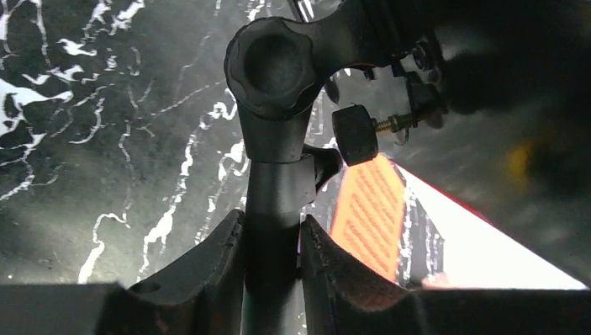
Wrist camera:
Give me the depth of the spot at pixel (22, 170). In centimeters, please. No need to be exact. Close to 20 cm.
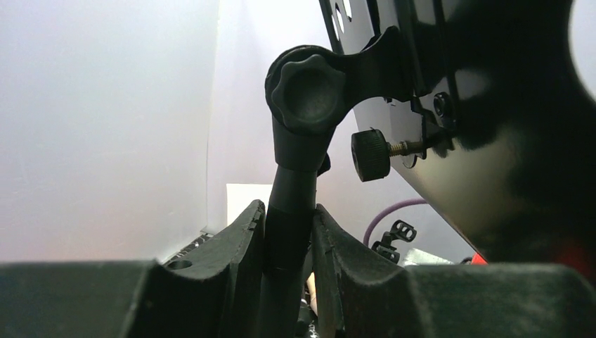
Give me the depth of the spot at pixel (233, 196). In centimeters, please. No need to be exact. Close to 67 cm.
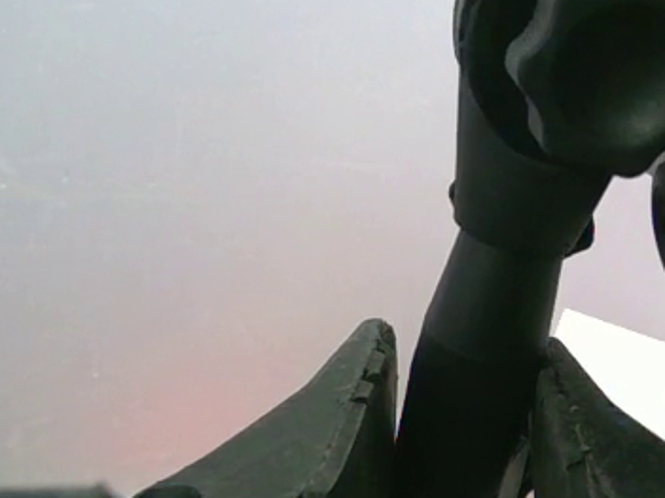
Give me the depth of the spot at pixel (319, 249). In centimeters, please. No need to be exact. Close to 78 cm.
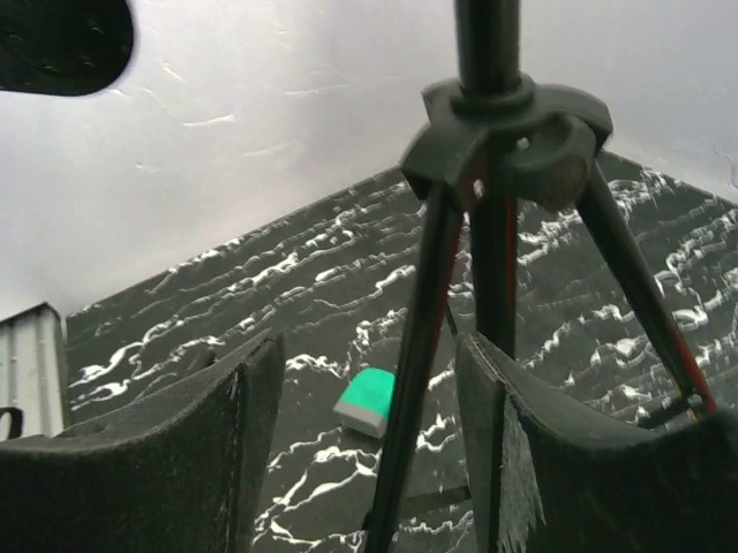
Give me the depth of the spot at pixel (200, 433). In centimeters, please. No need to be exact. Close to 8 cm.
